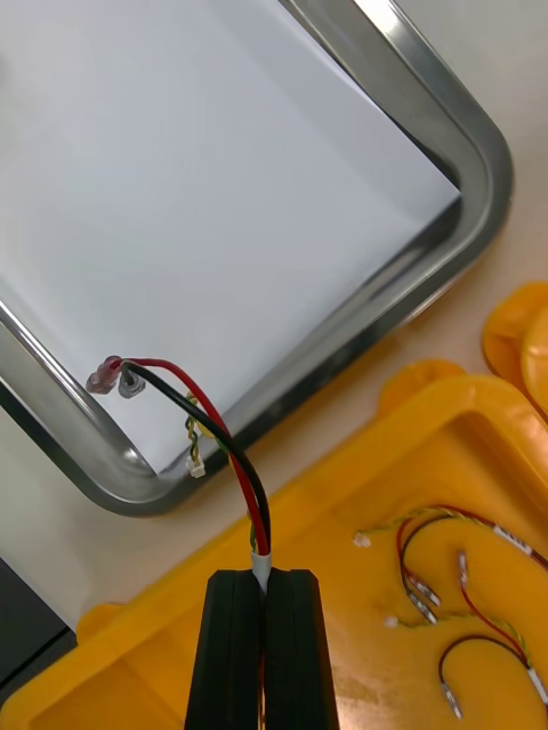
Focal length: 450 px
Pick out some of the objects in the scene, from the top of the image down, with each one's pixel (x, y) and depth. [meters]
metal tray: [378, 46]; 0.182 m
white paper sheet: [198, 185]; 0.227 m
yellow plastic tray: [467, 441]; 0.235 m

